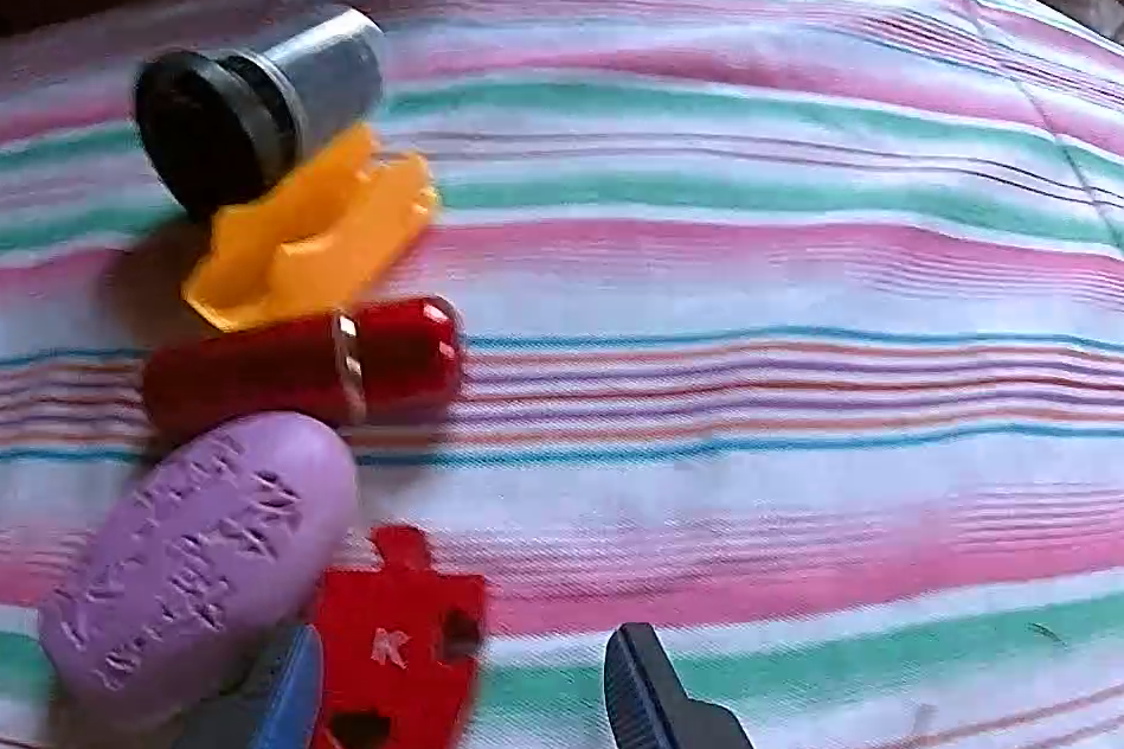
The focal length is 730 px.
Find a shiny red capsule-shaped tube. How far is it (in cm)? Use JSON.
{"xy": [390, 358], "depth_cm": 14.8}
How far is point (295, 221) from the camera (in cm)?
17.3
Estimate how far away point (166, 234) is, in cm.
19.8
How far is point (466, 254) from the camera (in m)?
0.186
